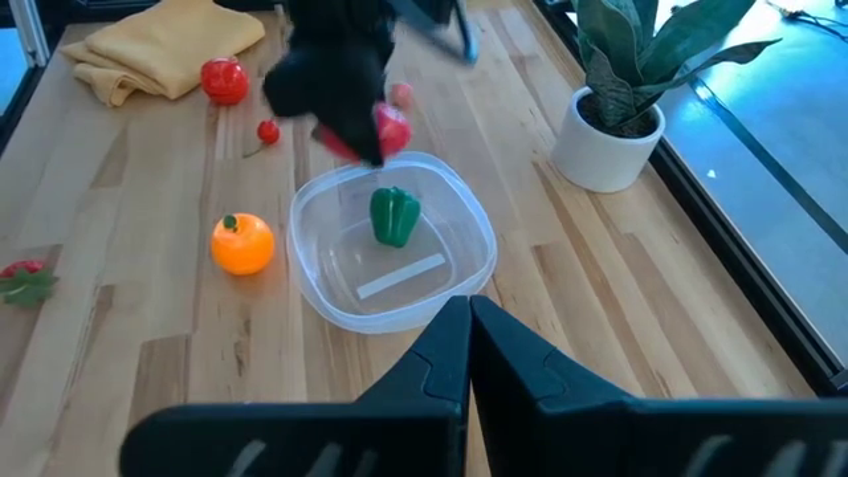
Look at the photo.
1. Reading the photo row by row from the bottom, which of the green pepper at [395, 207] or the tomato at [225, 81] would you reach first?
the green pepper
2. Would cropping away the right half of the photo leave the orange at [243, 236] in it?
yes
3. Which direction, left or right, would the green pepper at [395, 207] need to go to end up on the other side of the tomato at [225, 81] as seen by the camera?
left
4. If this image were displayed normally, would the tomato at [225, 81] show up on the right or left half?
left
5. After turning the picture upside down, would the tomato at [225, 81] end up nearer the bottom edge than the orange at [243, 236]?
yes
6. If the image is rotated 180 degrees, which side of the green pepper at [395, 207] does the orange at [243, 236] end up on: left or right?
right
